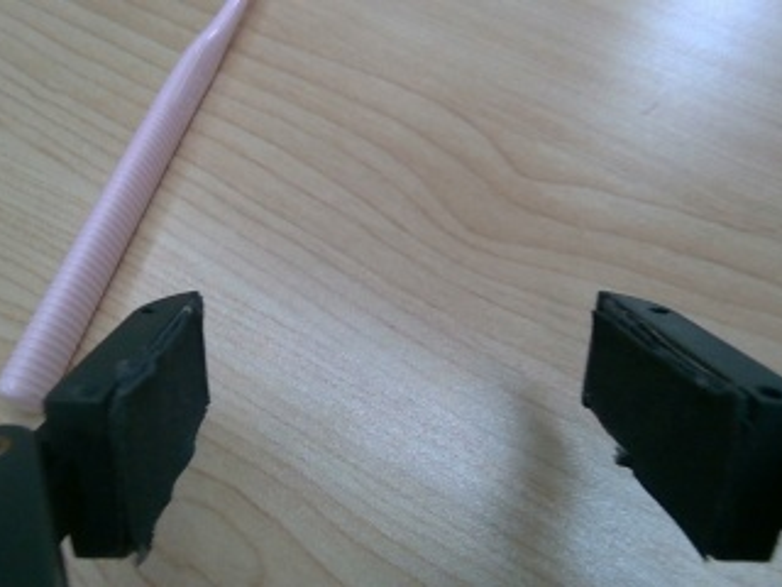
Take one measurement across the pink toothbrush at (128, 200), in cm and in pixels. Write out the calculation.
Physical span ~ 1.1 cm
Edges: (106, 188), (145, 210)
Span in pixels = sqrt((145 - 106)**2 + (210 - 188)**2) = 45 px
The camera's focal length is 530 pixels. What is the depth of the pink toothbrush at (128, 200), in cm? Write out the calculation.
Depth = focal length * physical span / span in pixels = 530 * 1.1 / 45 = 13.0 cm
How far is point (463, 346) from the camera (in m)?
0.12
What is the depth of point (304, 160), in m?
0.15
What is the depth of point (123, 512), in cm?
6.3
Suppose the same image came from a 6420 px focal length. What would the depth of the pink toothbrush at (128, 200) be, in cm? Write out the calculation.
Depth = focal length * physical span / span in pixels = 6420 * 1.1 / 45 = 156.9 cm
